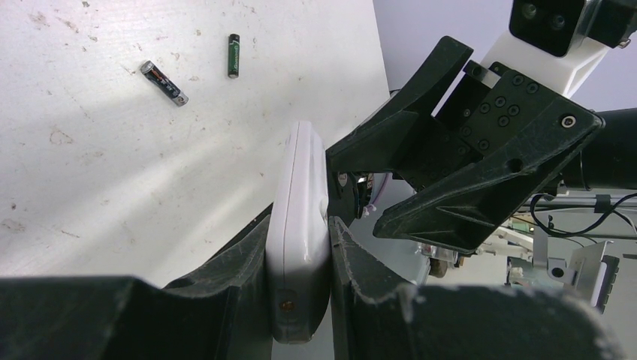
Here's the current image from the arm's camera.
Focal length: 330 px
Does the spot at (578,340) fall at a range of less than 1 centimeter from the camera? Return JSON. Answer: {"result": false}
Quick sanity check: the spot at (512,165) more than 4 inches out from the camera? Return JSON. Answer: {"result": true}
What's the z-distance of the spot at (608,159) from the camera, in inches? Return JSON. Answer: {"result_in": 8.3}
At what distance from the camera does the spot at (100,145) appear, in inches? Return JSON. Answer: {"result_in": 9.0}
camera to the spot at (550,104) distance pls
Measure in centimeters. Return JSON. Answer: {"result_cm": 16.8}
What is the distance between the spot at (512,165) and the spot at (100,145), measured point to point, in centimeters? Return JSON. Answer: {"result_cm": 26.6}
